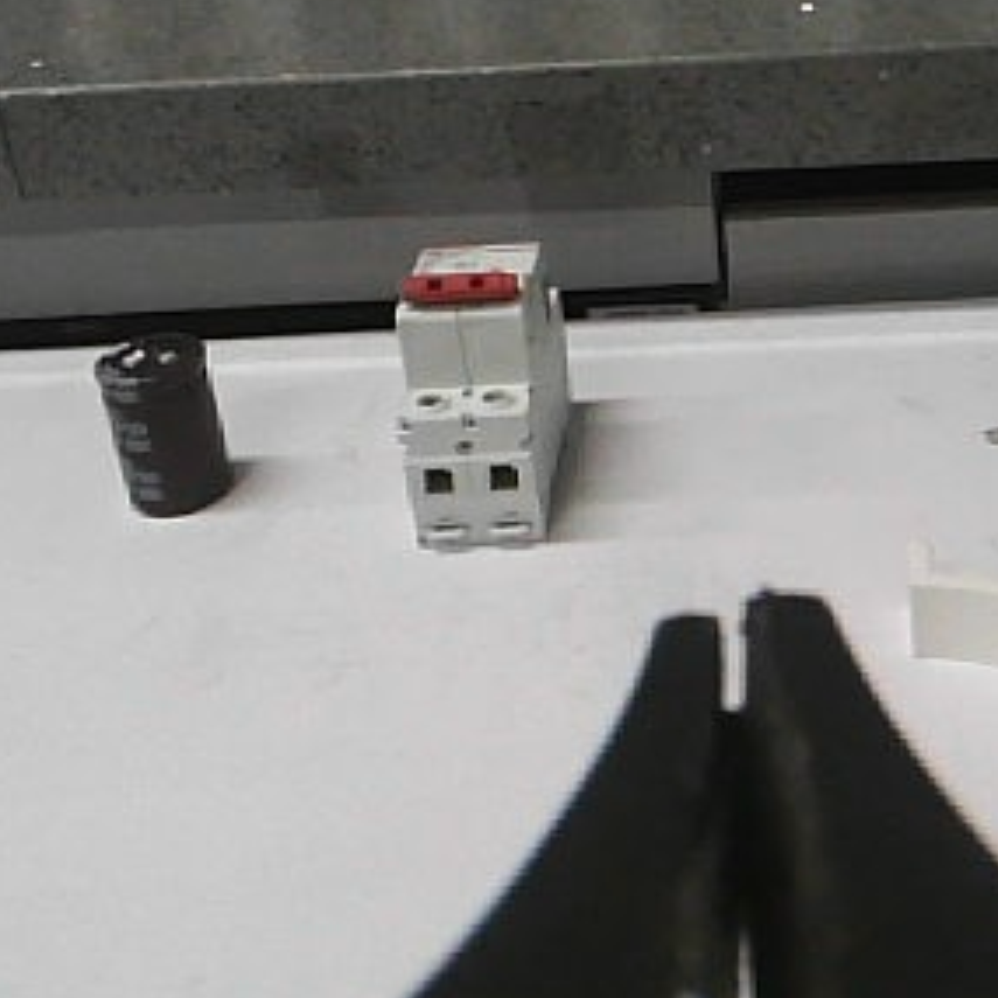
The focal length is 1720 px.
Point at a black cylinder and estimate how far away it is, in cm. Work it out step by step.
Pixel: (159, 397)
Edges: (143, 341), (189, 510)
Span in the image = √((189 − 143)² + (510 − 341)²) = 175 px
Physical span ≈ 5.2 cm
Depth = focal length × physical span / span in the image = 1720 × 5.2 / 175 = 51.1 cm
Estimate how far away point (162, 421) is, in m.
0.49
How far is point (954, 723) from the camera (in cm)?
40.1
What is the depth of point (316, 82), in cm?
55.3
